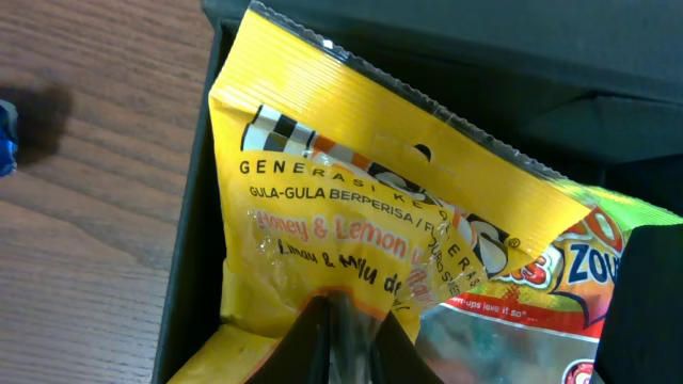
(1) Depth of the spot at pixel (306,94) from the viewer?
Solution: 89 mm
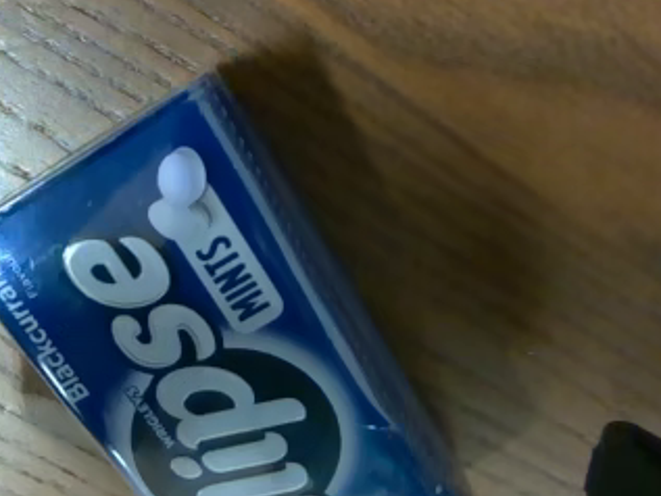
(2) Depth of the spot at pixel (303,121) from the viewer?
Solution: 97 mm
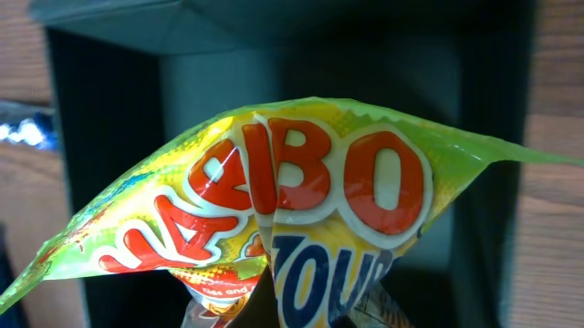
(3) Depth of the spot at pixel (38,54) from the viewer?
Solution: 240 mm
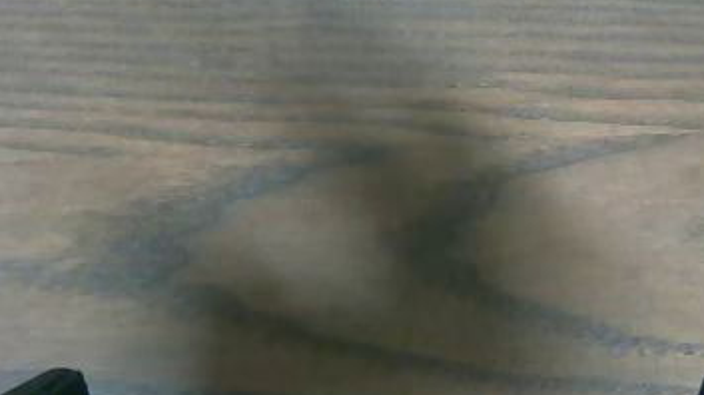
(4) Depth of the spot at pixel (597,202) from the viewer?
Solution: 211 mm
